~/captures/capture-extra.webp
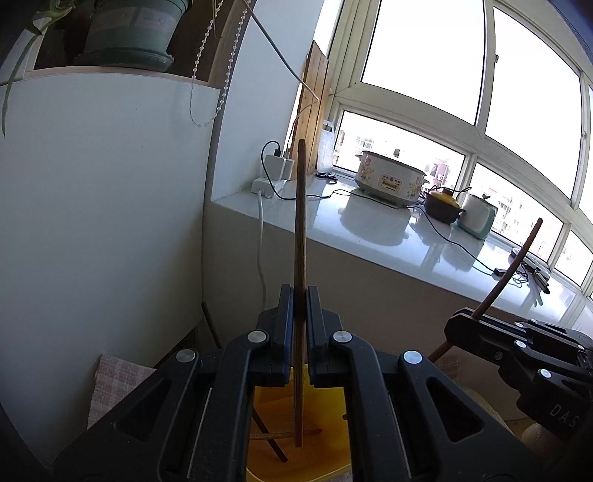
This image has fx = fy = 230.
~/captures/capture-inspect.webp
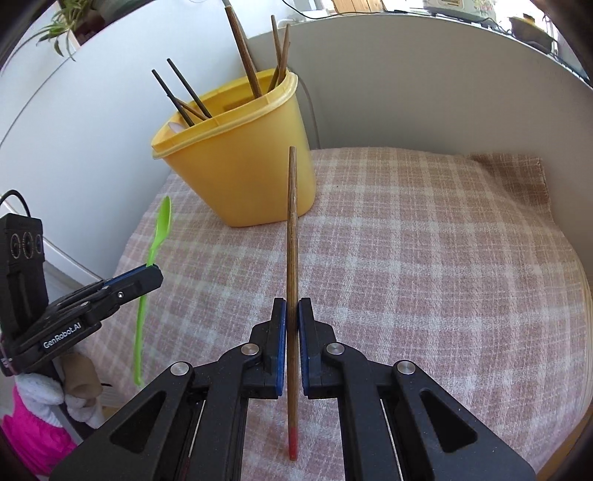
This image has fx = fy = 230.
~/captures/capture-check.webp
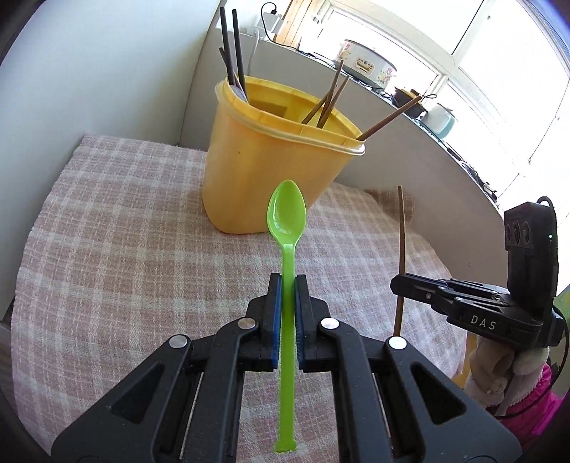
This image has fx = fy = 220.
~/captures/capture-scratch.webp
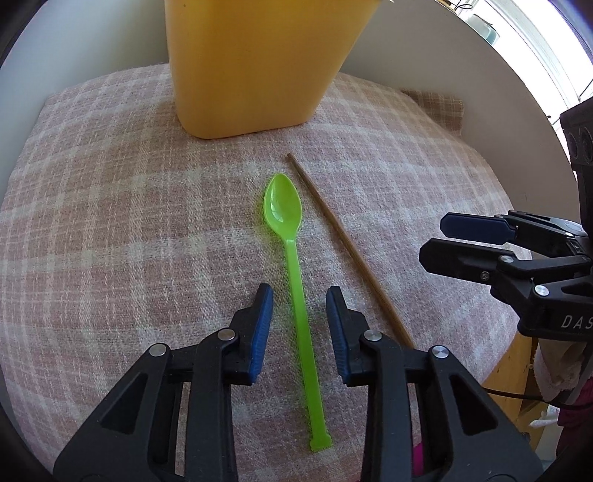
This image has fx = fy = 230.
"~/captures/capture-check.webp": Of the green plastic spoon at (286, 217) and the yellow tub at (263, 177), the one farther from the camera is the yellow tub.
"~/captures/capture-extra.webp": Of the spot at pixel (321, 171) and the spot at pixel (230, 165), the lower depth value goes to the spot at pixel (230, 165).
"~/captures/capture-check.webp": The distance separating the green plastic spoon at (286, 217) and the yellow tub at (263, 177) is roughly 0.07 m.
